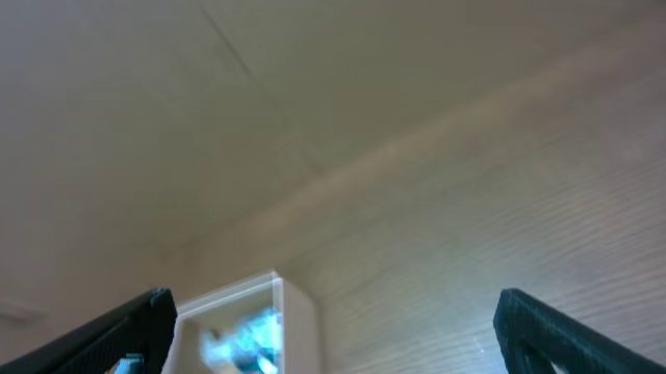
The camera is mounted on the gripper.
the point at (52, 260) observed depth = 75 centimeters.
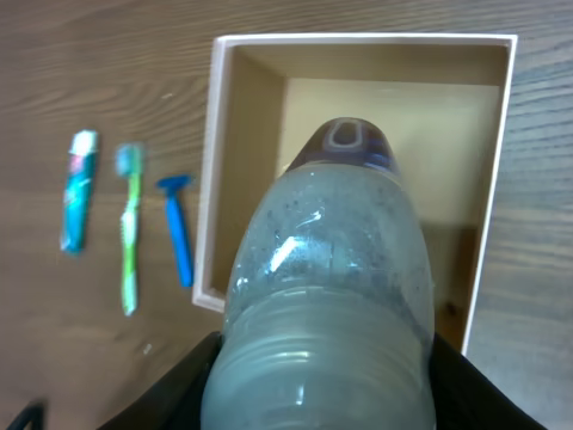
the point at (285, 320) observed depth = 7 centimeters.
